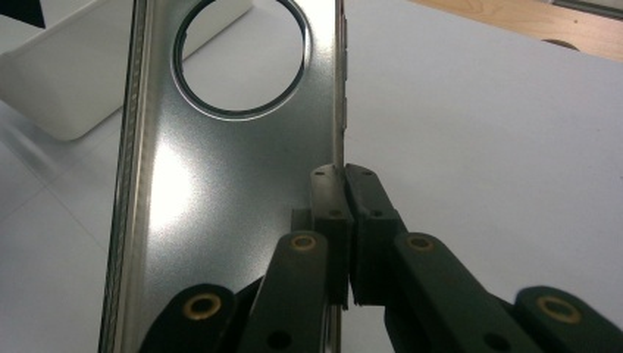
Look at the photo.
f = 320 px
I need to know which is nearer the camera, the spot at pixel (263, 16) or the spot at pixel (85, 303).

spot at pixel (85, 303)

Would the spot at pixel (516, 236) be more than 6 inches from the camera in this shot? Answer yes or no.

Yes

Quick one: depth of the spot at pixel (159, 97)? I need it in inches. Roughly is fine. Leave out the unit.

5

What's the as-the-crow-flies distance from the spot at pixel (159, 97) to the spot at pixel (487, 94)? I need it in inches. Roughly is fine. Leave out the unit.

11

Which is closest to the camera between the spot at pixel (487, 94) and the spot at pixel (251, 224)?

spot at pixel (251, 224)

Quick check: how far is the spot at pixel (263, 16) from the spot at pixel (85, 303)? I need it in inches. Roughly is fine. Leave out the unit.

13

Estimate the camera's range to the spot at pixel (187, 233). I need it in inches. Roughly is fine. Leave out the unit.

4

